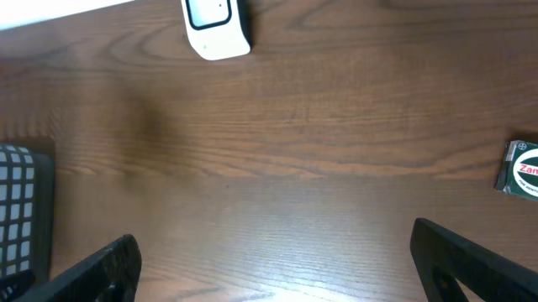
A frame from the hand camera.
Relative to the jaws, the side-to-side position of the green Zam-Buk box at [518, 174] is 28.9 cm to the right.
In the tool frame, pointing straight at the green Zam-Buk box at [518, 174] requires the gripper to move down.
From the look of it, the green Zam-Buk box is 31.1 cm from the camera.
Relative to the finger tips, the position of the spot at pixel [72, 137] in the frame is higher.
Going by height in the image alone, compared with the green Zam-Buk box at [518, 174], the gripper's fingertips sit lower.
